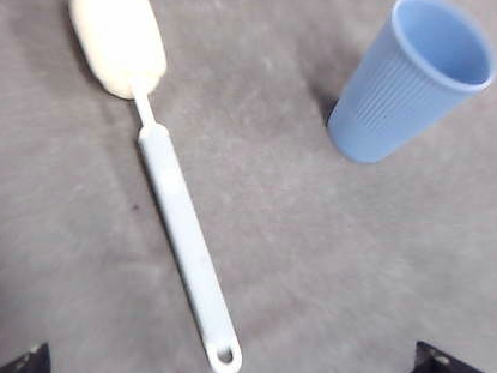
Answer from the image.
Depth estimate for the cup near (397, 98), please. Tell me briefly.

From the viewpoint of this photo, the cup near (397, 98) is 36.2cm away.

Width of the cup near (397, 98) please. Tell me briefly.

The cup near (397, 98) measures 6.8cm across.

